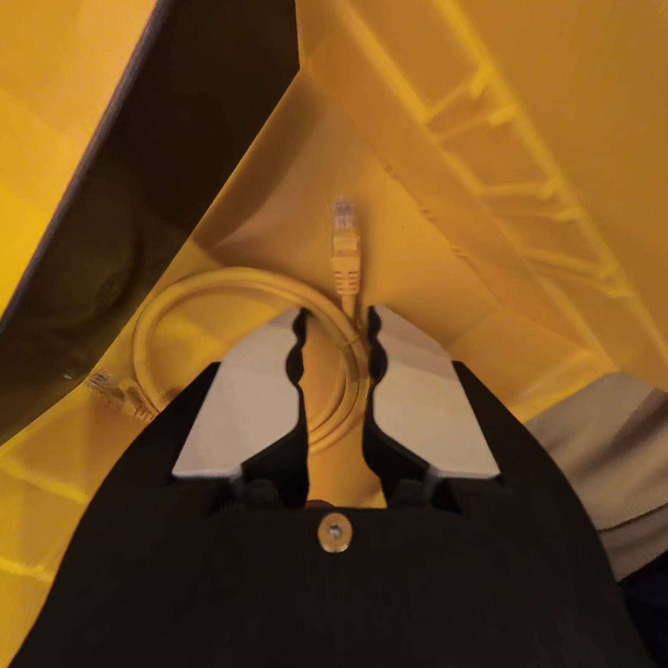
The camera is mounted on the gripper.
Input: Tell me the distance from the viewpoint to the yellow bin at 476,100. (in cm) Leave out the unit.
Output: 5.3
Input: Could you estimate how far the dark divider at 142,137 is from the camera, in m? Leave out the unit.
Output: 0.060
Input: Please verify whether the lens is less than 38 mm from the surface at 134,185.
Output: nope
